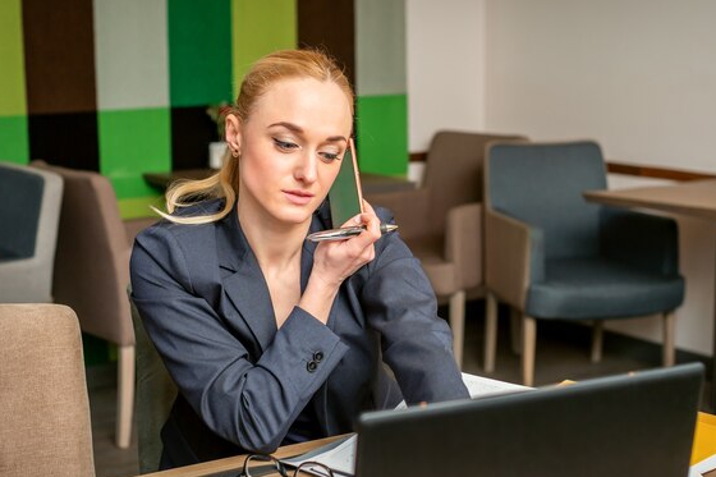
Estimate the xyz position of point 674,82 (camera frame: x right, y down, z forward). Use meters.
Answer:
(1.34, -0.66, 5.13)

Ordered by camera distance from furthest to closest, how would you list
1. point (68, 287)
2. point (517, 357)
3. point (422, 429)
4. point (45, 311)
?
point (517, 357) > point (68, 287) > point (45, 311) > point (422, 429)

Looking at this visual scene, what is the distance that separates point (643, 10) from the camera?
5255 millimetres

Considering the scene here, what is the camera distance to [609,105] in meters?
5.47

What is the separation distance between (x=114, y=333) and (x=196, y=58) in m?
1.50

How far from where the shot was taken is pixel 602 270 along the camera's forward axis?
489 centimetres

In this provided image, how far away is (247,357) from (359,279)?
234 mm

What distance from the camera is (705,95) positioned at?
499cm

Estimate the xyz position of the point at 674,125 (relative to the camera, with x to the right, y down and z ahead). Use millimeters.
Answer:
(1339, -476, 5142)

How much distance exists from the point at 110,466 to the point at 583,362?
7.38 ft

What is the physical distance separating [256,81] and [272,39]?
3.52 m

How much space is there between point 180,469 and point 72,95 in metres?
3.49

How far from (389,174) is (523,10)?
1.02m

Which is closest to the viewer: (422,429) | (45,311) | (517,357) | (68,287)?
(422,429)

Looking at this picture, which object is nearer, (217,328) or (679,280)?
(217,328)

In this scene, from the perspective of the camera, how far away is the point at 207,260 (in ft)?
6.56

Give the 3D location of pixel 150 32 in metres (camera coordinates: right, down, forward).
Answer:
(-0.88, -0.87, 5.11)

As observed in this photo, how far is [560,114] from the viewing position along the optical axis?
18.8 feet

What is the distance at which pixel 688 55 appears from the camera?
5.05 metres

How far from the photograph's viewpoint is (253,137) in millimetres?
1971

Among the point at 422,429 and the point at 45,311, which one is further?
the point at 45,311

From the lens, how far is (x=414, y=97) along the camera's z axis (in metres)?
5.97

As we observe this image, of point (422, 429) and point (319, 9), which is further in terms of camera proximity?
point (319, 9)
